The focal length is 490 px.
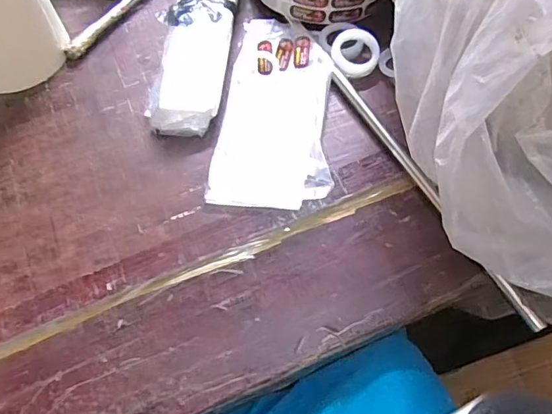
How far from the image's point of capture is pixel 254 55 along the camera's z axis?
2.012ft

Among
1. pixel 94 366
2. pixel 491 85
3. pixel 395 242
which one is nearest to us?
pixel 491 85

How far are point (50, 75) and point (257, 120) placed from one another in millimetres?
283

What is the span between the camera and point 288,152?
1.803ft

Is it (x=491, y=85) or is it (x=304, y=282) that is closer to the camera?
(x=491, y=85)

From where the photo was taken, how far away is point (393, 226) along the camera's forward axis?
51.1 cm

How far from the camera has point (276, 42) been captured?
617 mm

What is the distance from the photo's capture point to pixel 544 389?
2.039 feet

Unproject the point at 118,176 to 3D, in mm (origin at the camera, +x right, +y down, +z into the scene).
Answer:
(-176, -35, 545)

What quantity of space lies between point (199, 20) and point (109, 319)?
1.209ft

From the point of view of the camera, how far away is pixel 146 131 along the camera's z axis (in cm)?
57.4

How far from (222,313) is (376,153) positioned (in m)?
0.242

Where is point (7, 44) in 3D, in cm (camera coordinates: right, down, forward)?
(-31.8, -19.3, 57.1)

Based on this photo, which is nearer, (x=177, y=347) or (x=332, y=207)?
(x=177, y=347)

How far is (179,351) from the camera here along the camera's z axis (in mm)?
456

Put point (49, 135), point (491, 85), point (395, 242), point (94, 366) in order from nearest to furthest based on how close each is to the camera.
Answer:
point (491, 85) → point (94, 366) → point (395, 242) → point (49, 135)

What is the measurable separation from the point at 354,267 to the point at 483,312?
242mm

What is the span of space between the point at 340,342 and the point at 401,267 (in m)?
0.097

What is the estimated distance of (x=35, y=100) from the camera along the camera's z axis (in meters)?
0.603

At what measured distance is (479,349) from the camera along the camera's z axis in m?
0.833

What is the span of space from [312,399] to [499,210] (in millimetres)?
262

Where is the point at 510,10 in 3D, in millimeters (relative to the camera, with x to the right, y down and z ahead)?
(150, -126, 310)
